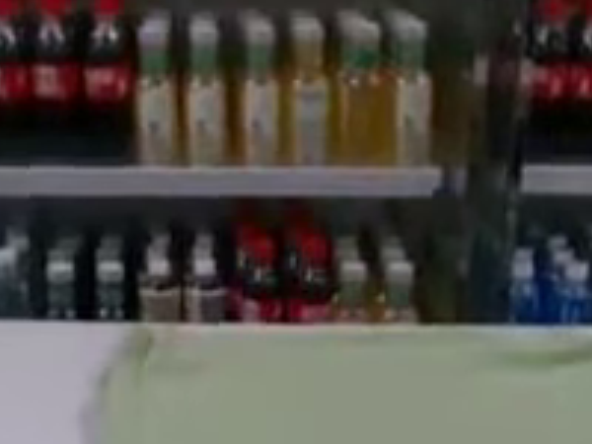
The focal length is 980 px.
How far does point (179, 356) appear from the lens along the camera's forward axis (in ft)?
1.773

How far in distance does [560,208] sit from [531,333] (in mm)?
1137

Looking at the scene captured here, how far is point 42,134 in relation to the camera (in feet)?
4.544

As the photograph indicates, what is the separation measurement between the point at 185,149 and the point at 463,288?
17.29 inches

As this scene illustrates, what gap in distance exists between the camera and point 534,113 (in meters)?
1.450

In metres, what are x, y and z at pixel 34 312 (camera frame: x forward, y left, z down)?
(1.419, 0.391, 0.134)

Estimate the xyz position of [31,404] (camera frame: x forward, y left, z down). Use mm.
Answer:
(500, 140, 96)

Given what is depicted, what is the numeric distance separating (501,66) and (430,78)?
0.528 ft

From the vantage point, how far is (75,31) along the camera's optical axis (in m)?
1.362

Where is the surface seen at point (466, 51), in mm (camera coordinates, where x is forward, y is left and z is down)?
(1333, -220, -221)

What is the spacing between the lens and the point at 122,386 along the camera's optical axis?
0.499m

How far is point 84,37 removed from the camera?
4.476 feet

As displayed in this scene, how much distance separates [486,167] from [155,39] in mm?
483

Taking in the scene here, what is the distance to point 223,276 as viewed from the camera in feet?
4.878

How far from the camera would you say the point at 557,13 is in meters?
1.419

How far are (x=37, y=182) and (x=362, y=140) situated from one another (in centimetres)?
46.6

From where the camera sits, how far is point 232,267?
148.8 cm
